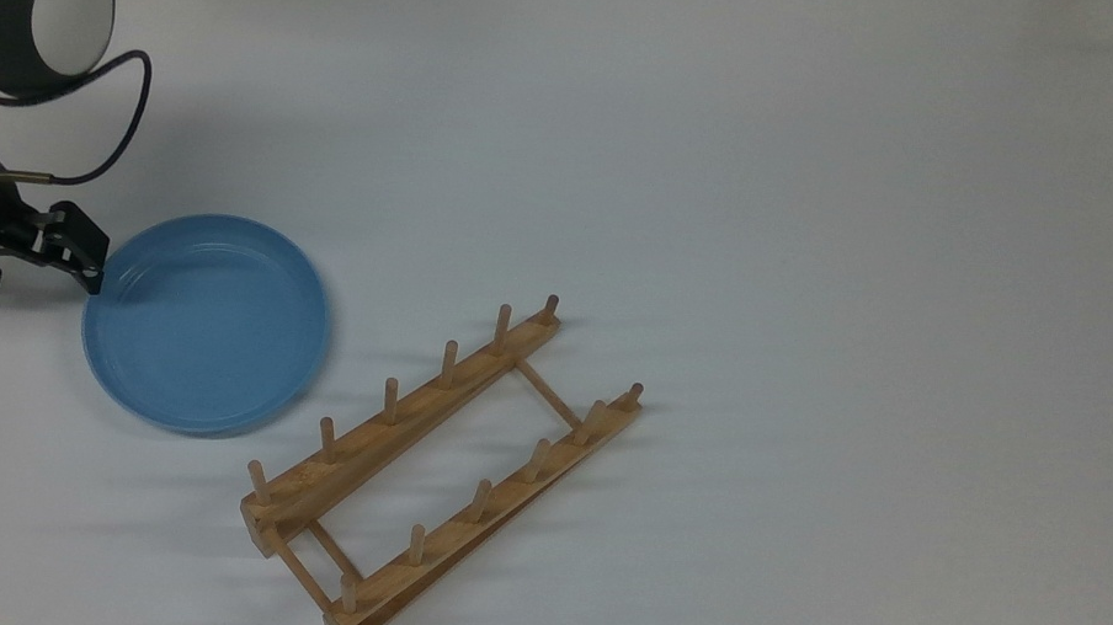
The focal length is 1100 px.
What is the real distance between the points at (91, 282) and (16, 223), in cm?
9.8
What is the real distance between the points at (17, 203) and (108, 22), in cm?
18.9
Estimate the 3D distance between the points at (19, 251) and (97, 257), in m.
0.06
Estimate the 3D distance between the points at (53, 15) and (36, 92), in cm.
5.6
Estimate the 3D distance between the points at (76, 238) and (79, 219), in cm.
1.5
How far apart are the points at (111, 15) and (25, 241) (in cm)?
22.2
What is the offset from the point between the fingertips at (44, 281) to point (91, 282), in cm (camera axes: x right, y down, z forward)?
4.5, 0.2, -2.3
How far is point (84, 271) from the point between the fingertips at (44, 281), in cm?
6.1
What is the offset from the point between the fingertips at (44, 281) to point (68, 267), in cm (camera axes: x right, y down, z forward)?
3.7, -0.7, -5.8
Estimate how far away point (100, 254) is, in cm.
83.3
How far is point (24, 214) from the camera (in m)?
0.79
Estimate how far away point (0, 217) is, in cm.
76.5
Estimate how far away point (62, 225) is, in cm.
78.7
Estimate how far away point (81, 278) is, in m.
0.85
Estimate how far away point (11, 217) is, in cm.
77.5
